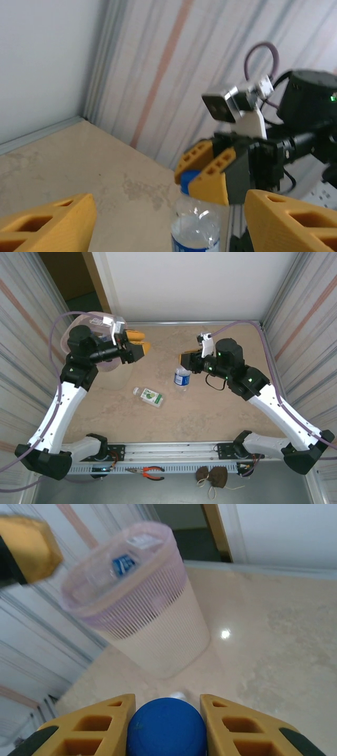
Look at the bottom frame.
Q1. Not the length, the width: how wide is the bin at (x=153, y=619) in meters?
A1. 0.21

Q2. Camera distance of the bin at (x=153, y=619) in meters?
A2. 0.39

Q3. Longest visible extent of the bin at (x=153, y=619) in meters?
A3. 0.36

